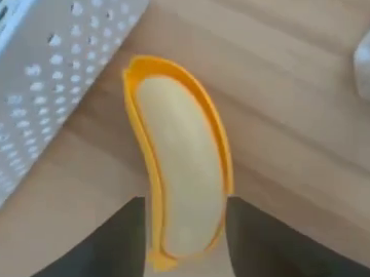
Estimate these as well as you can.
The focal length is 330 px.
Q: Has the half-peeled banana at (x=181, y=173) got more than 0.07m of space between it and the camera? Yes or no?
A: yes
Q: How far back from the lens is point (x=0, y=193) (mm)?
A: Maybe 144mm.
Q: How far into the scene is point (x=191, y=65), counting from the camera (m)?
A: It's roughly 0.15m from the lens.
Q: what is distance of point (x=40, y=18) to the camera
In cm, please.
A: Approximately 9cm.
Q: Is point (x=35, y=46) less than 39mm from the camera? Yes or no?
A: no
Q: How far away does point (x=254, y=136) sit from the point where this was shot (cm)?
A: It's roughly 15cm from the lens.
